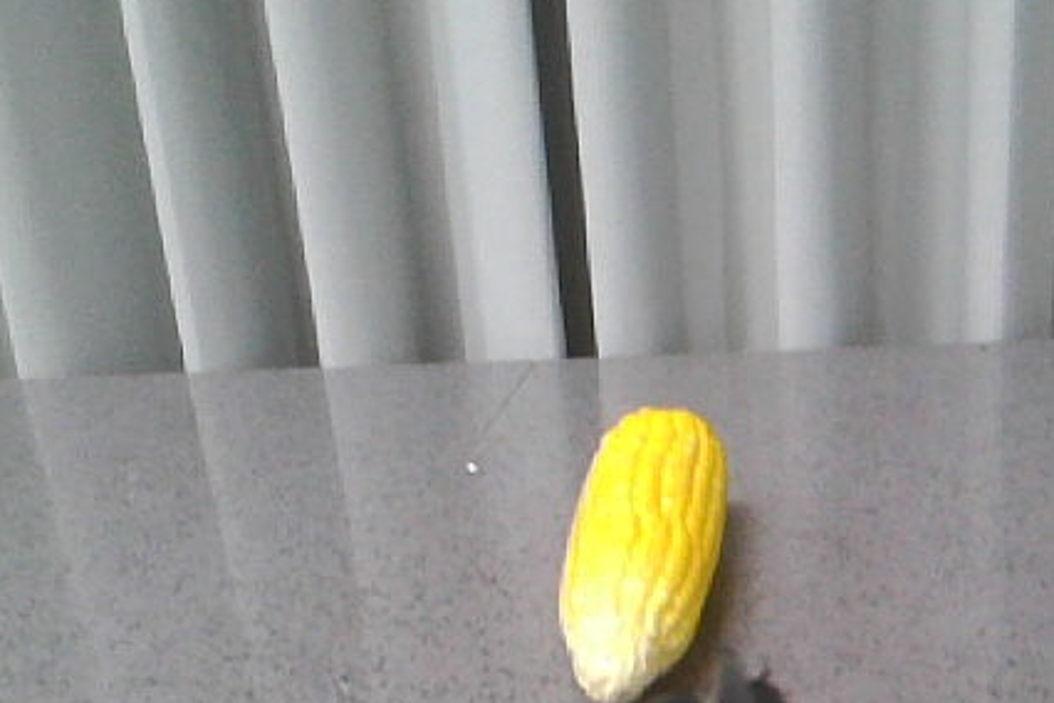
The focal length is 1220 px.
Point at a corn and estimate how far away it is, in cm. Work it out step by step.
Pixel: (649, 513)
Edges: (571, 539), (710, 574)
Size in the image = sqrt((710 - 571)**2 + (574 - 539)**2) = 143 px
Actual size ~ 4.4 cm
Distance = focal length * actual size / size in the image = 1220 * 4.4 / 143 = 37.5 cm
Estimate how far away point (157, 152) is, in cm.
72.0
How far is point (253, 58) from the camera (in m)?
0.731
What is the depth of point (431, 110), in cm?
73.4
